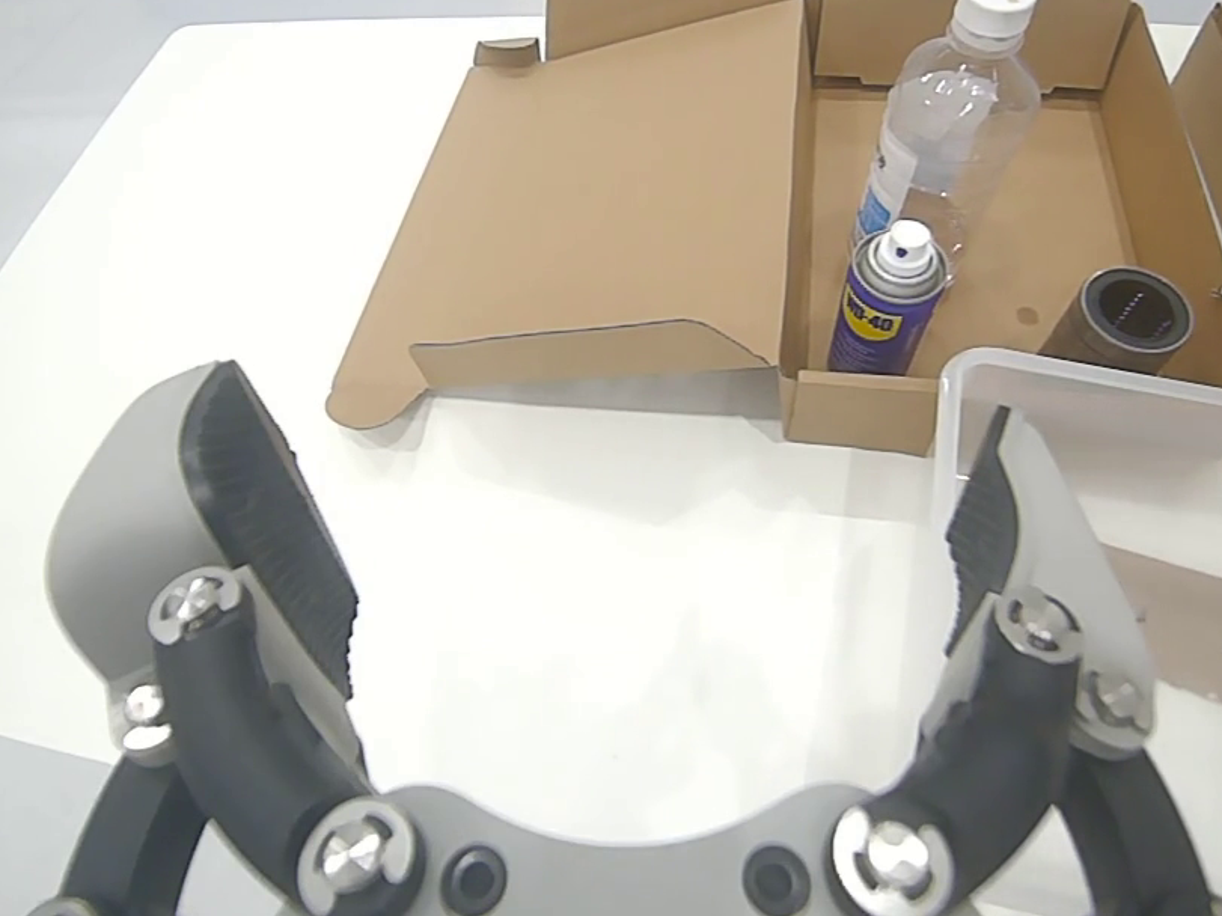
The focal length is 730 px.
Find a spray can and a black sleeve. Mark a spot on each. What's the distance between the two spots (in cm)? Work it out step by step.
Spray can: pixel (886, 302), depth ≈ 32.2 cm
Black sleeve: pixel (1127, 314), depth ≈ 34.6 cm
Offset across the image ≈ 12.9 cm
Depth offset = 34.6 - 32.2 = 2.4 cm
Total distance = √(offset across the image² + depth offset²) = √(12.9² + 2.4²) = 13.1 cm
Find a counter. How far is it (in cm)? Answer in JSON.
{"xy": [582, 568], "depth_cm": 36.9}
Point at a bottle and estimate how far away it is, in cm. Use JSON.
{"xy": [950, 130], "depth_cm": 31.5}
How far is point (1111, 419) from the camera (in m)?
0.302
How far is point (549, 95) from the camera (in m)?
0.537
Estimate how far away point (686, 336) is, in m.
0.333
